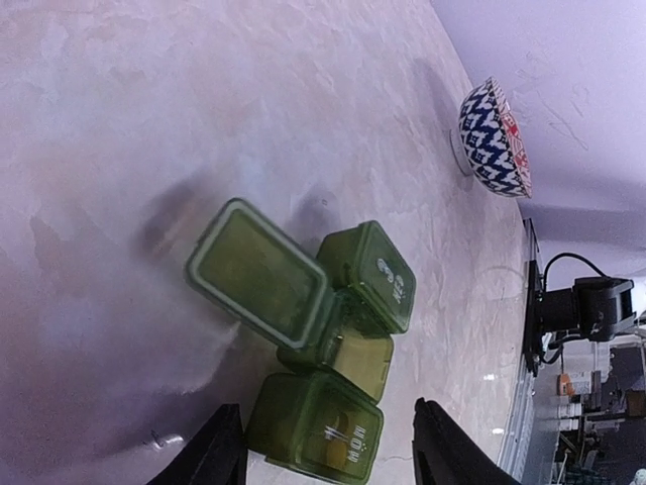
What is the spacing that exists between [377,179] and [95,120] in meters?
0.139

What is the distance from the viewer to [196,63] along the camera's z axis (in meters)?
0.111

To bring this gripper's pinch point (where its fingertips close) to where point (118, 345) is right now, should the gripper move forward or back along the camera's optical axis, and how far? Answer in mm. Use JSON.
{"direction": "back", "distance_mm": 17}

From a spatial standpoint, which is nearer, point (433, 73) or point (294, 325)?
point (294, 325)

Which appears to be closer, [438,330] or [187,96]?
[187,96]

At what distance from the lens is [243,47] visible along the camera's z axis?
5.09 inches

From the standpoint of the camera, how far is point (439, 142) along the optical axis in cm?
27.8

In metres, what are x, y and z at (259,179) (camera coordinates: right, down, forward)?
(-0.023, -0.023, 0.124)

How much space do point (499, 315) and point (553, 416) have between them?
0.503 meters

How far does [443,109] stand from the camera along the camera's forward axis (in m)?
0.311

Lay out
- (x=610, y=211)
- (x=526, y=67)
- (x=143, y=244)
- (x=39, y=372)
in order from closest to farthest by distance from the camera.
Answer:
(x=39, y=372) < (x=143, y=244) < (x=526, y=67) < (x=610, y=211)

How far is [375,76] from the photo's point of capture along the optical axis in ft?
0.702

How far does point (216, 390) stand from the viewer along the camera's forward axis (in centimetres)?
9.5

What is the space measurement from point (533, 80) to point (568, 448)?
11.125ft

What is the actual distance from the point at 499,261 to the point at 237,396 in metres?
0.339

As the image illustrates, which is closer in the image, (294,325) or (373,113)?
(294,325)

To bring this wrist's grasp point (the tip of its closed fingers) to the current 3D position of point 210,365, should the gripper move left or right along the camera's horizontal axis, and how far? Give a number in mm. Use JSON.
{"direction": "left", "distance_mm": 34}

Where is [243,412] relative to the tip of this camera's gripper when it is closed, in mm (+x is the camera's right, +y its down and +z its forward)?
(-26, 2, 6)

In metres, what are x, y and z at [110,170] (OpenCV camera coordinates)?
(-0.058, -0.020, 0.084)

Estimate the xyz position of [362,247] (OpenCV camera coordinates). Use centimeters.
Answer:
(1.3, 0.1, 12.2)

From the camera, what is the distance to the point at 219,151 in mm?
113

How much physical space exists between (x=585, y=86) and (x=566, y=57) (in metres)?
0.058

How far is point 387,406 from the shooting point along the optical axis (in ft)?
0.512

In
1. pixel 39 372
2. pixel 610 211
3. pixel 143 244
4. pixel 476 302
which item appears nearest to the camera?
pixel 39 372

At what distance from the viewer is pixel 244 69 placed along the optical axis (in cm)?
12.8

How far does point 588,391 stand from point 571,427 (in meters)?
0.127

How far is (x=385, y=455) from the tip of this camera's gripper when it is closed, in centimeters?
7.8
